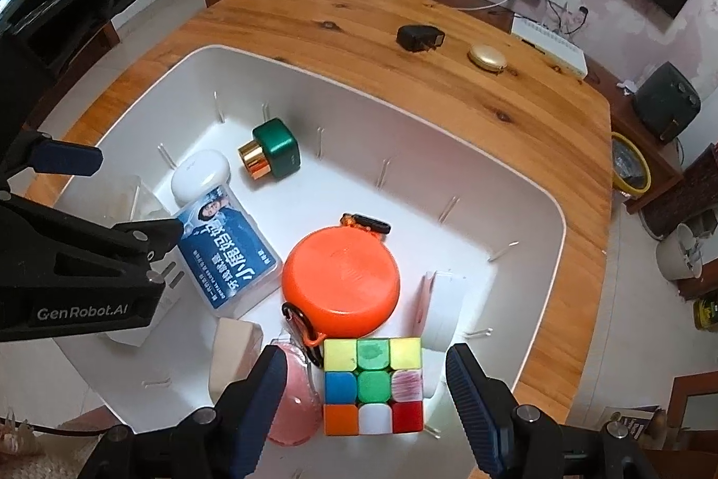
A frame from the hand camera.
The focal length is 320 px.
What's the minimum gripper opening that fits around the colour cube?
[A] 4 centimeters
[B] 5 centimeters
[C] 3 centimeters
Answer:
B
Which is the far one, the pink tape dispenser or the colour cube?
[A] the colour cube
[B] the pink tape dispenser
Answer:
B
